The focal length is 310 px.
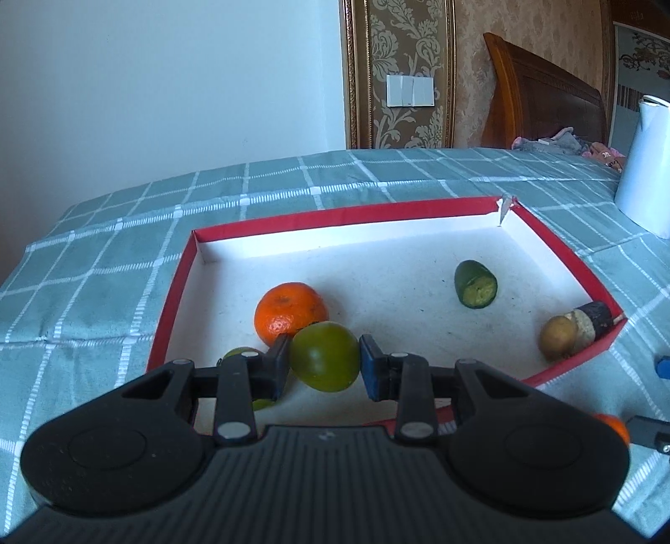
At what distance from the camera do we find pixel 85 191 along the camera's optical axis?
579 millimetres

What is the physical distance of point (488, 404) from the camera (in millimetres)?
66

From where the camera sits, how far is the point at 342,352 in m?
0.13

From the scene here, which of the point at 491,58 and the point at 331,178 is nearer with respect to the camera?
the point at 331,178

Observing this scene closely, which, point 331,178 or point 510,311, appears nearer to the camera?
point 510,311

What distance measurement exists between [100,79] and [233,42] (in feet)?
1.05

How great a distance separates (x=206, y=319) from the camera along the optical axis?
216 millimetres

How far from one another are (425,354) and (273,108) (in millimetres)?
709

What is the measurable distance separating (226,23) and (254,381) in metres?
0.76

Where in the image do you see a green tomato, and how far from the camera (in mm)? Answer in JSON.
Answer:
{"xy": [325, 356], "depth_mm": 130}

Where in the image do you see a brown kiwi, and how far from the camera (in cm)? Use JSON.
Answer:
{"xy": [557, 337], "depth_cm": 15.6}

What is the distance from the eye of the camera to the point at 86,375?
170 mm

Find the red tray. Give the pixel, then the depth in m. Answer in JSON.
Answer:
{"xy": [170, 301], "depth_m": 0.190}

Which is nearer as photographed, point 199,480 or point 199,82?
point 199,480

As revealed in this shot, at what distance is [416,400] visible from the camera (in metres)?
0.07

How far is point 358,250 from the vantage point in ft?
0.90

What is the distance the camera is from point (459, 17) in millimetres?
733

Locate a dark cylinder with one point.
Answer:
[593, 320]

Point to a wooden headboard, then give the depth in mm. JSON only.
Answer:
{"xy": [545, 105], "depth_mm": 984}

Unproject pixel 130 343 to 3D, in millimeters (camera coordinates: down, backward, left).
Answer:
(60, -197, 148)

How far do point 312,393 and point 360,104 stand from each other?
2.367ft

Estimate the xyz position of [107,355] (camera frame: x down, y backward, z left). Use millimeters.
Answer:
(68, -187, 165)
